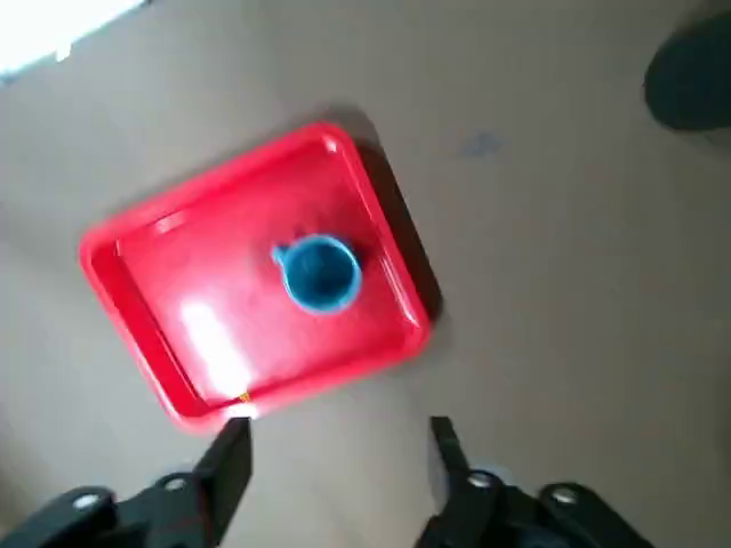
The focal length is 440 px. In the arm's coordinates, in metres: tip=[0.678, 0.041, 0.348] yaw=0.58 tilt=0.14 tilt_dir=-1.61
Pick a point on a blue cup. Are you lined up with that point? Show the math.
Blue cup: at (321, 268)
Spot straight below the gripper: (385, 257)
Gap right in the picture ≈ -0.071 m
Gap up in the picture ≈ -0.016 m
Picture right, in the arm's axes = (cos(yaw), sin(yaw)) = (cos(0.58), sin(0.58)) = (0.836, 0.548)
Picture up, in the arm's axes = (-sin(yaw), cos(yaw)) = (-0.548, 0.836)
Move = gap right × picture right + gap up × picture up = -0.071 × (0.836, 0.548) + (-0.016) × (-0.548, 0.836) = (-0.051, -0.052) m
Target = tip + move = (0.678, 0.041) + (-0.051, -0.052) = (0.627, -0.011) m
Distance to move = √((-0.051)² + (-0.052)²) = 0.073 m
Lined up (within 0.02 m)? 0.073 ≥ 0.02, so no
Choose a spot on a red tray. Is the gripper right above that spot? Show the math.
Red tray: at (184, 274)
Spot straight below the gripper: (385, 257)
Gap right in the picture ≈ -0.234 m
Gap up in the picture ≈ -0.025 m
Picture right, in the arm's axes = (cos(yaw), sin(yaw)) = (cos(0.58), sin(0.58)) = (0.836, 0.548)
Picture up, in the arm's axes = (-sin(yaw), cos(yaw)) = (-0.548, 0.836)
Move = gap right × picture right + gap up × picture up = -0.234 × (0.836, 0.548) + (-0.025) × (-0.548, 0.836) = (-0.182, -0.149) m
Target = tip + move = (0.678, 0.041) + (-0.182, -0.149) = (0.496, -0.108) m
Distance to move = √((-0.182)² + (-0.149)²) = 0.235 m
Lined up (within 0.02 m)? 0.235 ≥ 0.02, so no
